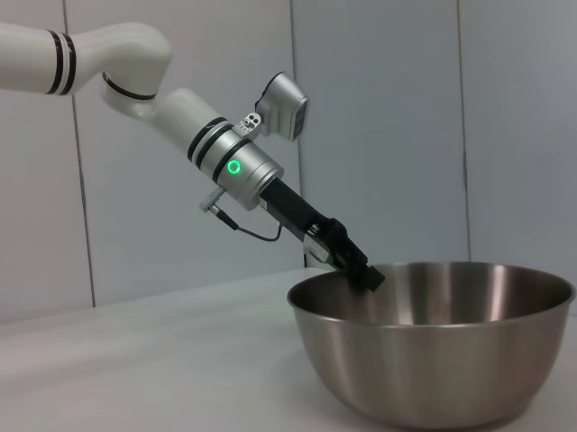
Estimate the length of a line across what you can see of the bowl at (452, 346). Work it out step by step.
Actual size ≈ 18.4 cm
Edge pixels: (304, 345), (559, 345)
Size in pixels = 559 - 304 = 255 px
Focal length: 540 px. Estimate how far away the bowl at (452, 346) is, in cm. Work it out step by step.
Depth = focal length · actual size / size in pixels = 540 · 18.4 / 255 = 39.0 cm
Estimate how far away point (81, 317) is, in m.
0.812
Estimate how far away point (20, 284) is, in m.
0.799
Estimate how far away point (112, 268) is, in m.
0.868
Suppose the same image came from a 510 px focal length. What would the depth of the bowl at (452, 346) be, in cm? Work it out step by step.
Depth = focal length · actual size / size in pixels = 510 · 18.4 / 255 = 36.8 cm
